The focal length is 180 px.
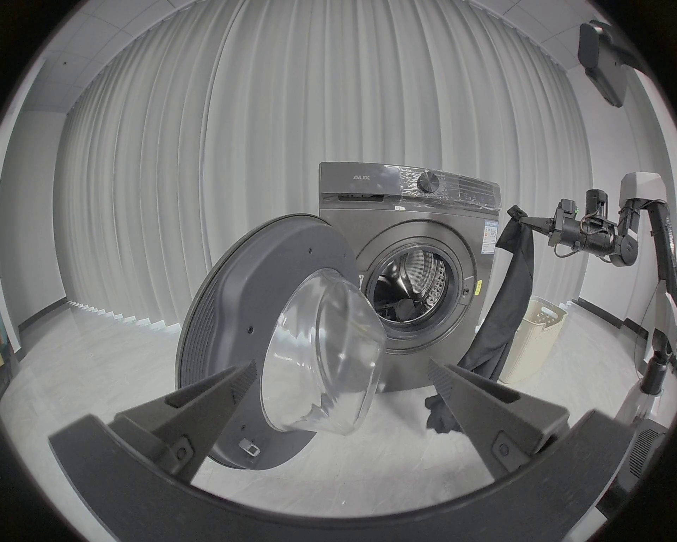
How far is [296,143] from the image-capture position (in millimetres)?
780

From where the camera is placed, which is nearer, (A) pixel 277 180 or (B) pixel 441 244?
(B) pixel 441 244

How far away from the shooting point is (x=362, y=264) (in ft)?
1.696

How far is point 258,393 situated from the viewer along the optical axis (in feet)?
0.587

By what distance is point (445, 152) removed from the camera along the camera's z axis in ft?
2.524

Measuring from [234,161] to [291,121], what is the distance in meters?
0.339

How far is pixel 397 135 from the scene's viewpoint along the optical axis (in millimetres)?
794

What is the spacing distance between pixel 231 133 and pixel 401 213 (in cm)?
90.4

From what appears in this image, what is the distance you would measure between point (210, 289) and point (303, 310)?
0.365 ft

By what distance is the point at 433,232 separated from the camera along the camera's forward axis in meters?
0.496

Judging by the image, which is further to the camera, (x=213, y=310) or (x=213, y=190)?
(x=213, y=190)

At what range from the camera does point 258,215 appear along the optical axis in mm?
832

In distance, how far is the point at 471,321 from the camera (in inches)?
22.95

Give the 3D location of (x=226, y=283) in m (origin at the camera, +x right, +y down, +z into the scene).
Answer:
(-0.105, 0.013, 0.155)

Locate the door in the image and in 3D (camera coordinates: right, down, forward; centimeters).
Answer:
[275, 331], at (-7.1, 6.9, 19.4)

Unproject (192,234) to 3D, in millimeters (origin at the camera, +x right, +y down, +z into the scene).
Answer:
(-800, -195, 832)

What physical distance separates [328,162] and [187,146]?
2.983ft
